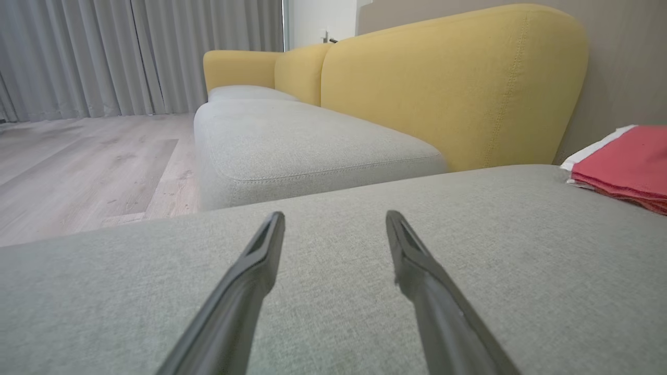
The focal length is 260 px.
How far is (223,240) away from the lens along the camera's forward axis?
0.195 metres

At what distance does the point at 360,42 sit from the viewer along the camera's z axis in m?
1.074

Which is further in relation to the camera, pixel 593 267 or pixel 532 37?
pixel 532 37

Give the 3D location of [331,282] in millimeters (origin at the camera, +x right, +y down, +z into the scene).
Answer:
(-1, 50, 151)

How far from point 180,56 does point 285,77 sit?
1.600 m

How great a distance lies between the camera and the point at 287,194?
17.53 inches

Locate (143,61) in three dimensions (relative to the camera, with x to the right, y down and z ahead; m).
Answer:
(-2.038, -1.478, 2.651)

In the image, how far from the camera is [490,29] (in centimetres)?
56.2

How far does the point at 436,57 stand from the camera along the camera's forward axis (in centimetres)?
69.1

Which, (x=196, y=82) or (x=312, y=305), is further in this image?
(x=196, y=82)

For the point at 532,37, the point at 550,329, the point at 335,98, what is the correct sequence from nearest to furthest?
1. the point at 550,329
2. the point at 532,37
3. the point at 335,98

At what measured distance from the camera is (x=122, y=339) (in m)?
0.115

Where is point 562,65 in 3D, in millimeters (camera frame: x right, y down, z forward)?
(520, -304, 553)

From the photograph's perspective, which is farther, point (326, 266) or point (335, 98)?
point (335, 98)

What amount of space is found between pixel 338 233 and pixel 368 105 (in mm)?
928

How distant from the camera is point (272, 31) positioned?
9.991ft

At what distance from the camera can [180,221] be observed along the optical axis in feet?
0.766

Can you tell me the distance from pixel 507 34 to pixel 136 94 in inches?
135.84

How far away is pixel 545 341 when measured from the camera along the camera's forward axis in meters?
0.118

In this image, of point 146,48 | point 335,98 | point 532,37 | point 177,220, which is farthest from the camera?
point 146,48

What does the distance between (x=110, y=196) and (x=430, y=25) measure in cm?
137.3

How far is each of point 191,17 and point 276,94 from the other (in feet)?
6.227
